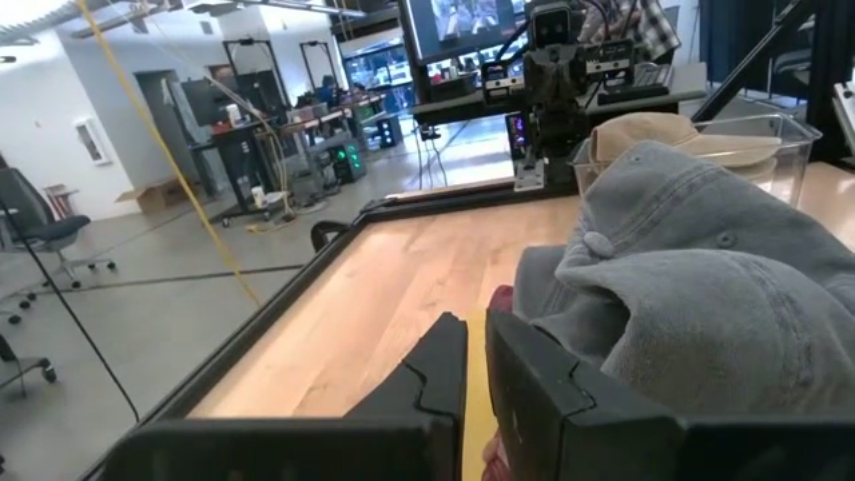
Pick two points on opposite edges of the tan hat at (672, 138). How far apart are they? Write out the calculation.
Physical size ≈ 19.4 cm
Edges: (591, 135), (781, 144)
Apparent size = √((781 - 591)² + (144 - 135)²) = 190 px
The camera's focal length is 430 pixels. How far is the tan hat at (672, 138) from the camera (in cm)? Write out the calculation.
Distance = focal length × physical size / apparent size = 430 × 19.4 / 190 = 43.9 cm
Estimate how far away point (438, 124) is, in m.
1.318
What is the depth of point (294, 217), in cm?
417.2
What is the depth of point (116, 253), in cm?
436.5
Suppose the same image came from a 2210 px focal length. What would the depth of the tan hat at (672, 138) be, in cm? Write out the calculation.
Distance = focal length × physical size / apparent size = 2210 × 19.4 / 190 = 225.7 cm
